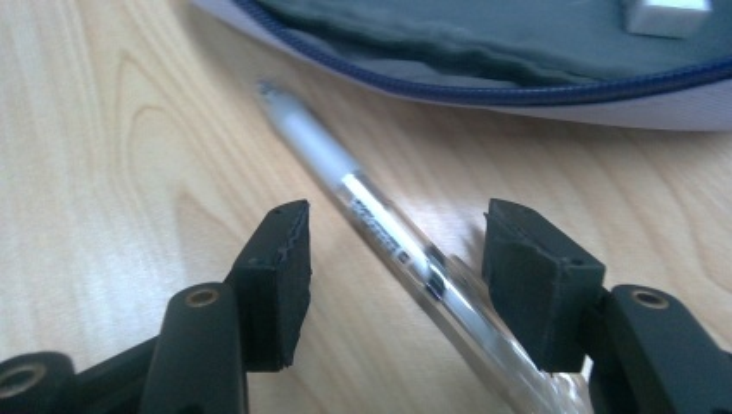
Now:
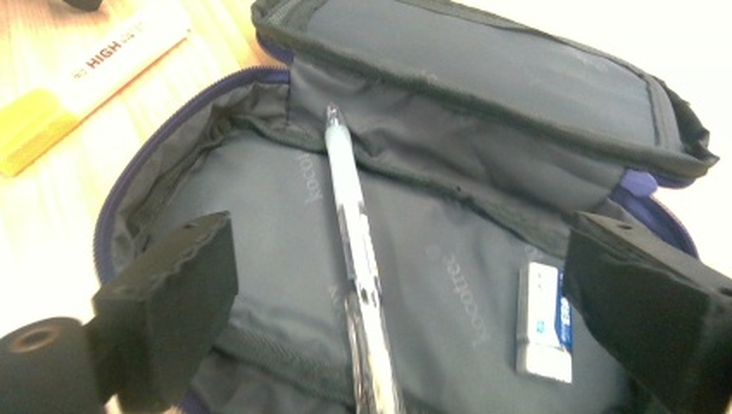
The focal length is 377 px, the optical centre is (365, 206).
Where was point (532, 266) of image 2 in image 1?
out of view
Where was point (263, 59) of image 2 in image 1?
out of view
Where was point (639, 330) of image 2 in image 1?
on the gripper
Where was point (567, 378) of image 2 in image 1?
[701, 14]
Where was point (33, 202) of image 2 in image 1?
out of view
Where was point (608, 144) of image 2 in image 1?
out of view
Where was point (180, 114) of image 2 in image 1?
out of view
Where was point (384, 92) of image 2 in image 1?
out of view
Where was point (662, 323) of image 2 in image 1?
on the gripper
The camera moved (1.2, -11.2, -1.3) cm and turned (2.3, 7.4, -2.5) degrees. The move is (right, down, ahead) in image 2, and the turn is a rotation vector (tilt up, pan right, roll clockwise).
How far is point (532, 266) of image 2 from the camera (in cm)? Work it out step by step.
In image 1: out of view, so can't triangulate
Depth by eye ≈ 15.7 cm
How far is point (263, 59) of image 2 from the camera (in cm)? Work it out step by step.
In image 1: out of view, so can't triangulate
Depth by eye ≈ 21.2 cm
